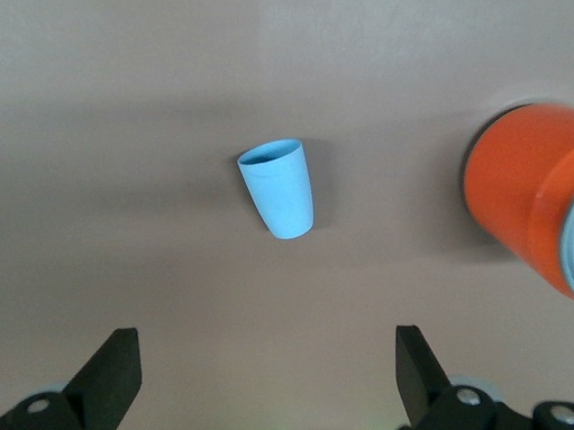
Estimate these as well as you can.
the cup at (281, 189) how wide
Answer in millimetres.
It measures about 73 mm.
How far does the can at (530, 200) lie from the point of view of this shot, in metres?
I'd estimate 0.402 m.
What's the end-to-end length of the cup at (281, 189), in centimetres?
Probably 11.9 cm.
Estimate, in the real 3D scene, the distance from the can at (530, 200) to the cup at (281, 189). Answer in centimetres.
My estimate is 25.2 cm.
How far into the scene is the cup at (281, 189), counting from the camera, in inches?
Depth: 19.4 in.
